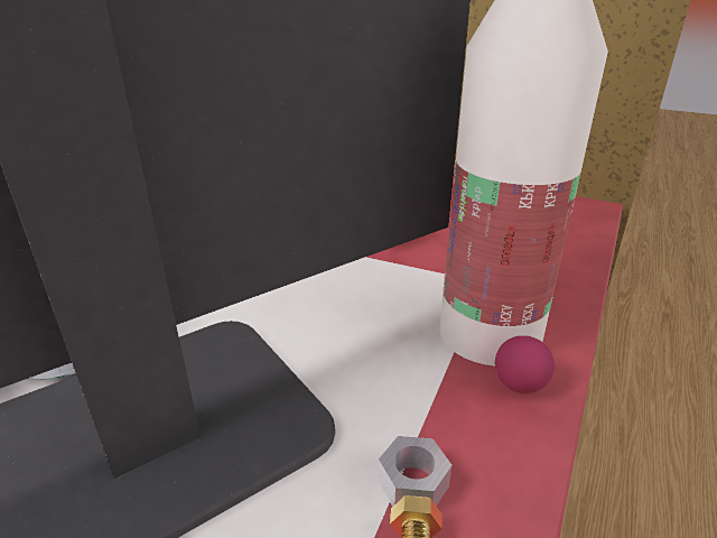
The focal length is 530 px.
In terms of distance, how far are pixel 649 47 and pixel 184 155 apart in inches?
22.58

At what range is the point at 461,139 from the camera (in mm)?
370

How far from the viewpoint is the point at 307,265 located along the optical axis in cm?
37.8

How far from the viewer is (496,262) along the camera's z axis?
1.246 ft

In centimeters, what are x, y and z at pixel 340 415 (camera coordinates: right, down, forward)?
(-1.3, 10.5, 38.0)

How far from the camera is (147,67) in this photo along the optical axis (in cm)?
26.2

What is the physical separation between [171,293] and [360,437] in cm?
15.8

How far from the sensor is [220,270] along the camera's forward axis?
33.6 centimetres

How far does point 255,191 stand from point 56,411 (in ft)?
0.700

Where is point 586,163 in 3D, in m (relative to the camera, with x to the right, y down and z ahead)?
(0.303, -0.141, 0.702)

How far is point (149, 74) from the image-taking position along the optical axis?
0.264 meters

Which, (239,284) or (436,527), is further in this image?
(239,284)

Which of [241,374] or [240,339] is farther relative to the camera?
[240,339]

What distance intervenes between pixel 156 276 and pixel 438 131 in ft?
0.761

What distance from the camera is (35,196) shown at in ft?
0.764

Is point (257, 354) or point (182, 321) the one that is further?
point (257, 354)

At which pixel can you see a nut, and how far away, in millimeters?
(415, 458), 337 millimeters

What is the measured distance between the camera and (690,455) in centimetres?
124.3

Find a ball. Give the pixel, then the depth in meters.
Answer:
[524,364], 0.376 meters
